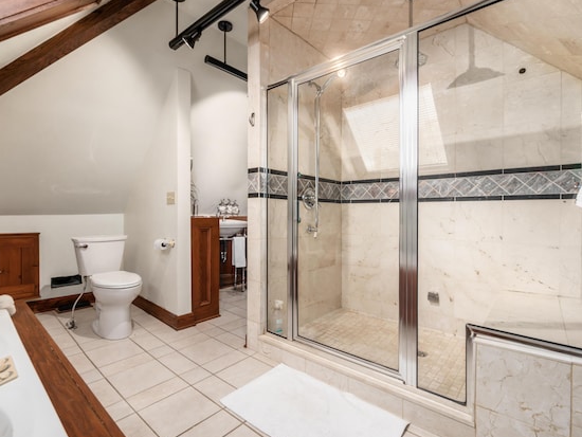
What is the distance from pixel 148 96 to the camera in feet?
8.41

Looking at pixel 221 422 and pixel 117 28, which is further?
pixel 117 28

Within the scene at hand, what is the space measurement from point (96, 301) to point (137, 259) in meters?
0.75

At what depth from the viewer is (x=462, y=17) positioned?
1561 mm

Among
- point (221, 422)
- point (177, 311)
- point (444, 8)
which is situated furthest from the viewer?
point (177, 311)

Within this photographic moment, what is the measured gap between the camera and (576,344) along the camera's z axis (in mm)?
1109

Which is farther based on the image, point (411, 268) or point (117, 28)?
point (117, 28)

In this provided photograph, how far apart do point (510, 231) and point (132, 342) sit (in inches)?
114

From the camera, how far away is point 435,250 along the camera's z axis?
216 centimetres

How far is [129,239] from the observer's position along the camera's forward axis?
321 cm

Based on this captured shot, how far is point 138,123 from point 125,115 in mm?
118

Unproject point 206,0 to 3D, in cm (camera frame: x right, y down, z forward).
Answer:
(-67, -173, 229)

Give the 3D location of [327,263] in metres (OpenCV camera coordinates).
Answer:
(0.32, 0.40, 2.56)

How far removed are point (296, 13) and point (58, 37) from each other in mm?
1593

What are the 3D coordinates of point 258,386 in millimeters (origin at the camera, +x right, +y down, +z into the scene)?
(-186, 967, 1680)

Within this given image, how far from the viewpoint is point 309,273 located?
2.33 metres

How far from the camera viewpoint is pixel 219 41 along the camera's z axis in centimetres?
276

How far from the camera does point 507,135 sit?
2059 mm

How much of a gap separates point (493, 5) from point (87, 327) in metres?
3.57

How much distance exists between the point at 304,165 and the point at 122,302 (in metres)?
1.79

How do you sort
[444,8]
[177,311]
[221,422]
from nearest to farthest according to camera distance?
[221,422] → [444,8] → [177,311]

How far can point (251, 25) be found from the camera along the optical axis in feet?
6.97

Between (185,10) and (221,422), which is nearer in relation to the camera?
(221,422)
